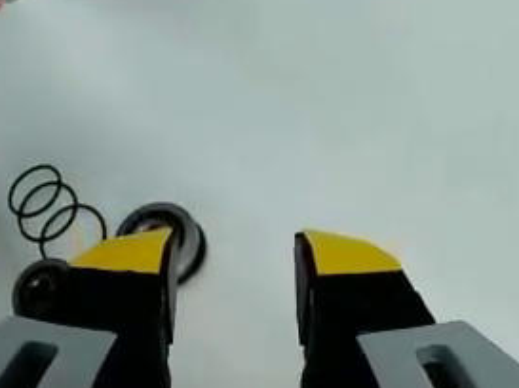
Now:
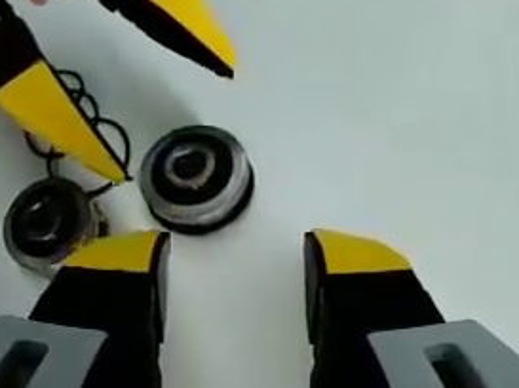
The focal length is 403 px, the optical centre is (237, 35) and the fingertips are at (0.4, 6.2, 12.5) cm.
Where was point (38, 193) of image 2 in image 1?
[36, 272]
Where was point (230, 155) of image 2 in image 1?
[184, 225]
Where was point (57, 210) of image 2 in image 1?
[53, 282]
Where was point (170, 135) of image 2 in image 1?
[136, 212]
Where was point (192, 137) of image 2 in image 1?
[155, 213]
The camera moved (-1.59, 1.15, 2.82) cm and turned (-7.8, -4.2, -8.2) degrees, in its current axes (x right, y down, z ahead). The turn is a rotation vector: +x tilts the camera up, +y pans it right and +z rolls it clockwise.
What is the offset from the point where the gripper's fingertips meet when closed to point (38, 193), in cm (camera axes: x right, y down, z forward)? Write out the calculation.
Match in image 1: (36, 272)
Lens distortion: too large to triangulate
Depth by eye ≈ 13.8 cm
Right of the camera ≈ -7.9 cm
Down from the camera ≈ 6.3 cm
From the fingertips = (right, down, depth) − fingertips = (-7.9, 6.3, 13.8) − (0.4, 6.2, 12.5) = (-8.3, 0.1, 1.3) cm
Would the fingertips close on that exact spot? no
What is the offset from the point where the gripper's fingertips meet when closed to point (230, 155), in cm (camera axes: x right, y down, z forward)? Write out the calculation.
Match in image 1: (184, 225)
Lens distortion: too large to triangulate
Depth by eye ≈ 14.0 cm
Right of the camera = (x − centre x) × depth / focal length = (230 − 237) × 14.0 / 403 = -0.2 cm
Down from the camera = (y − centre y) × depth / focal length = (155 − 35) × 14.0 / 403 = 4.2 cm
From the fingertips = (right, down, depth) − fingertips = (-0.2, 4.2, 14.0) − (0.4, 6.2, 12.5) = (-0.6, -2.0, 1.5) cm
Would the fingertips close on that exact spot? no
